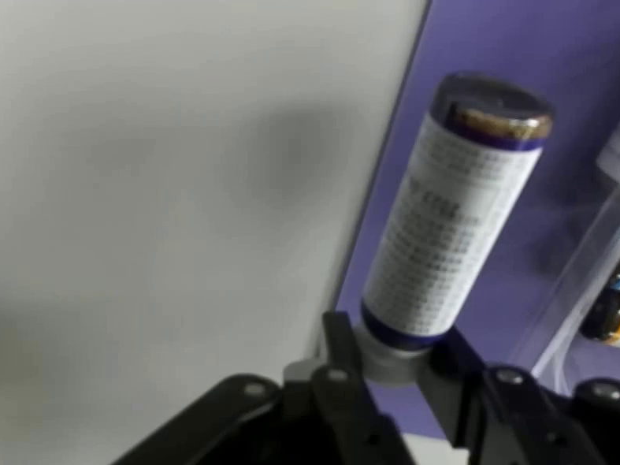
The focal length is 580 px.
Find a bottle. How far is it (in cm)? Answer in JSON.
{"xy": [453, 225], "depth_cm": 12.6}
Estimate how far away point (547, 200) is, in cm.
19.2
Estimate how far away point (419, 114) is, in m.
0.18
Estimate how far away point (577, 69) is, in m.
0.17
